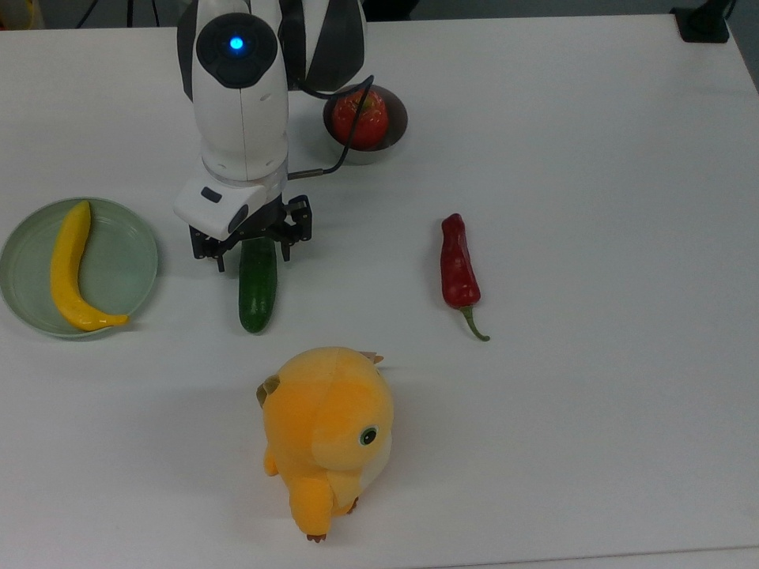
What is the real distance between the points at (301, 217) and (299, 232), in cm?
4.3
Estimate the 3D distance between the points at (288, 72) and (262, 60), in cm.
9.5
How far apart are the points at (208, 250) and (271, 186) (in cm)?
17.1
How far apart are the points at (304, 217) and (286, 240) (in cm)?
5.0
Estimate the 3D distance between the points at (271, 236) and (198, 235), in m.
0.09
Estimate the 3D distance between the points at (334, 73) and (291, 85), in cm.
4.6
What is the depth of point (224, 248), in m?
0.82
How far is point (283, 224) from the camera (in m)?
0.85
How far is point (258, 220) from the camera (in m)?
0.75
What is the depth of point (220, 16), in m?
0.60
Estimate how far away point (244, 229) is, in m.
0.76
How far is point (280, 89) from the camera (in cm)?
60.2
